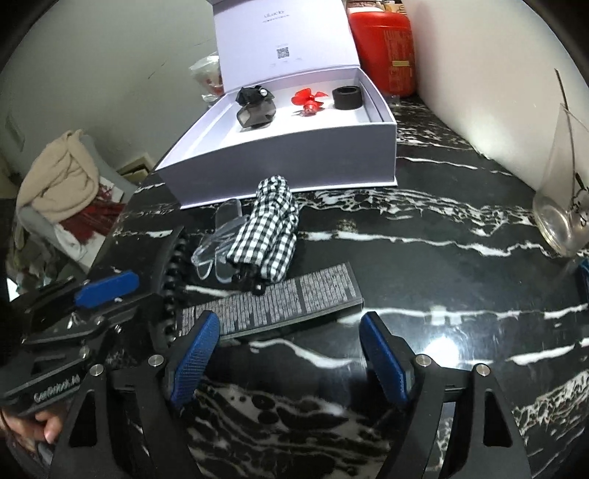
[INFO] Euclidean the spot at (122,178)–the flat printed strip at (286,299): 974mm
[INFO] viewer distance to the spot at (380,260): 141mm
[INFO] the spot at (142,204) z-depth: 282mm
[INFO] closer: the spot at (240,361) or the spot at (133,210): the spot at (240,361)
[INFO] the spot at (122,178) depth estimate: 718mm
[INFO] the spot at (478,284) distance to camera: 109mm
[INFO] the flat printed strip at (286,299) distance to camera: 124mm
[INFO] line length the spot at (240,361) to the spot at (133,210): 295mm
